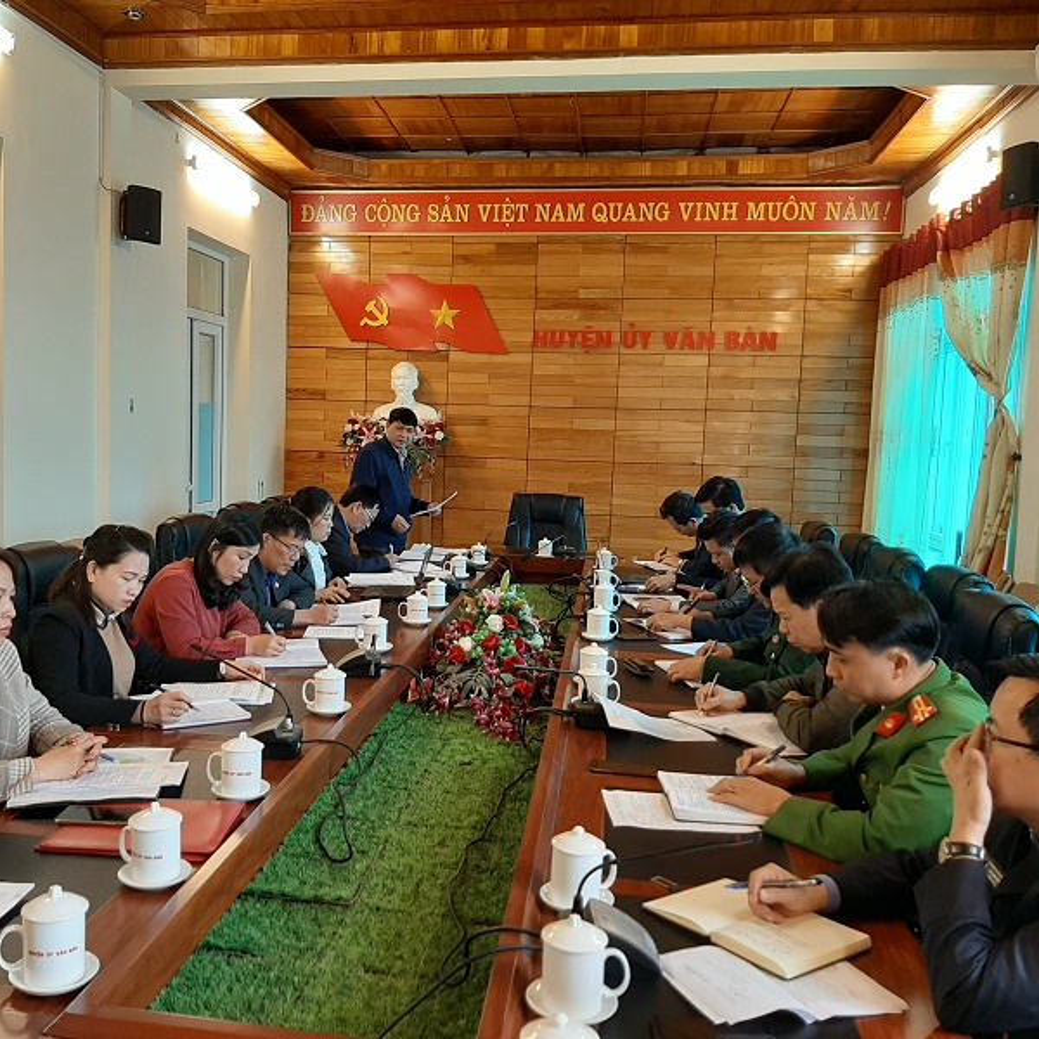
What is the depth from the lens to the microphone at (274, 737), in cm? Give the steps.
Edges: (212, 653), (279, 761)
Actual size across the view ≈ 30.9 cm
Apparent size = √((279 − 212)² + (761 − 653)²) = 127 px
Focal length ≈ 1040 px
Depth = focal length × actual size ÷ apparent size = 1040 × 30.9 ÷ 127 = 253.0 cm
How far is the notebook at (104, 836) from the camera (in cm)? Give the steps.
Edges: (52, 831), (234, 831)
Actual size across the view ≈ 35.8 cm
Apparent size = 234 − 52 = 182 px
Depth = focal length × actual size ÷ apparent size = 1040 × 35.8 ÷ 182 = 204.6 cm
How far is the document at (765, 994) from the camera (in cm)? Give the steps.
Edges: (672, 988), (885, 988)
Actual size across the view ≈ 31.0 cm
Apparent size = 885 − 672 = 213 px
Depth = focal length × actual size ÷ apparent size = 1040 × 31.0 ÷ 213 = 151.4 cm
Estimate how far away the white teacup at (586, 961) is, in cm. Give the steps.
Edges: (578, 916), (578, 1021)
Actual size across the view ≈ 14.0 cm
Apparent size = 1021 − 916 = 105 px
Depth = focal length × actual size ÷ apparent size = 1040 × 14.0 ÷ 105 = 138.7 cm
